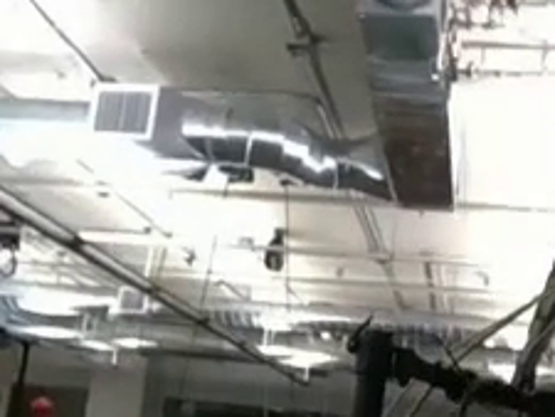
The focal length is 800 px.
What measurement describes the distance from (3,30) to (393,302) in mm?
2935

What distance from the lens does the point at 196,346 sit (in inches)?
208.33

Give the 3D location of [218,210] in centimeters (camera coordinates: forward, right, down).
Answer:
(496.7, -33.9, 2.8)

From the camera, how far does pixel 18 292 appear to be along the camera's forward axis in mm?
5416

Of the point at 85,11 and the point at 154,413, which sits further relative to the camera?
the point at 154,413

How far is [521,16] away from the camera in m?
2.983

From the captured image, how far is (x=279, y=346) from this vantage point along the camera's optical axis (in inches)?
206.95

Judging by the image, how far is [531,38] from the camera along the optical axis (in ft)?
10.080

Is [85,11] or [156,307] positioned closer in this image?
[85,11]

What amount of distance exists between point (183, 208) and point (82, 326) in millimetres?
1086

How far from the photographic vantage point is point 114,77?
3.882m

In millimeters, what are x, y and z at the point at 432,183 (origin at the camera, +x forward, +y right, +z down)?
(3626, 712, -110)

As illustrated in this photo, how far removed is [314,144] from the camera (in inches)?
145.74

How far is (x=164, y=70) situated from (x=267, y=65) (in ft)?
1.570

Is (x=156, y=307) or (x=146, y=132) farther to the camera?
(x=156, y=307)

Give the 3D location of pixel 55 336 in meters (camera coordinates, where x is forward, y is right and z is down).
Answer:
(5.282, -1.394, 0.832)

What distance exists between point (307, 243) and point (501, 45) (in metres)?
2.358

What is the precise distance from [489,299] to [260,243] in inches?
62.55

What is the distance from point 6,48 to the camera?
3801 millimetres

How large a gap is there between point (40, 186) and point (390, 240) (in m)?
2.076

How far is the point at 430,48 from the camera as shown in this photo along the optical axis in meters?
2.817
